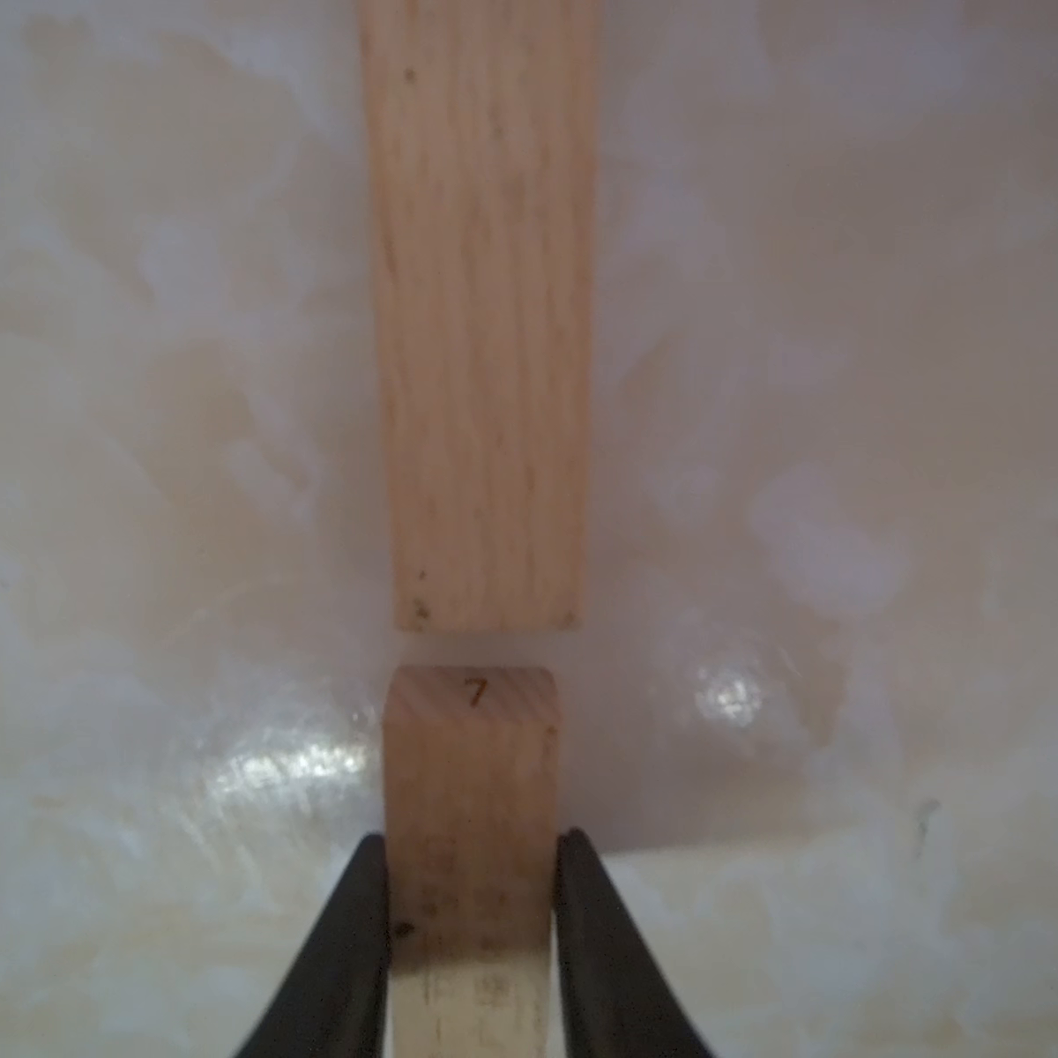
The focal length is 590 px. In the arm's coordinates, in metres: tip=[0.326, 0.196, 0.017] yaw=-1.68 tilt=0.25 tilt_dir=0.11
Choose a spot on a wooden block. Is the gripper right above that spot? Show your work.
Wooden block: pixel (468, 721)
Where the gripper would land: (468, 869)
Gap right in the image ≈ 0.001 m
Gap up in the image ≈ 0.029 m
Image right, in the arm's axes = (cos(yaw), sin(yaw)) = (cos(-1.68), sin(-1.68)) = (-0.109, -0.994)
Image up, in the arm's axes = (-sin(yaw), cos(yaw)) = (0.994, -0.109)
Move = gap right * image right + gap up * image up = 0.001 * (-0.109, -0.994) + 0.029 * (0.994, -0.109) = (0.029, -0.004) m
Goal = tip + move = (0.326, 0.196) + (0.029, -0.004) = (0.355, 0.192) m
Distance to move = sqrt(0.029^2 + (-0.004)^2) = 0.029 m
Lined up (within 0.02 m)? 0.029 >= 0.02, so no
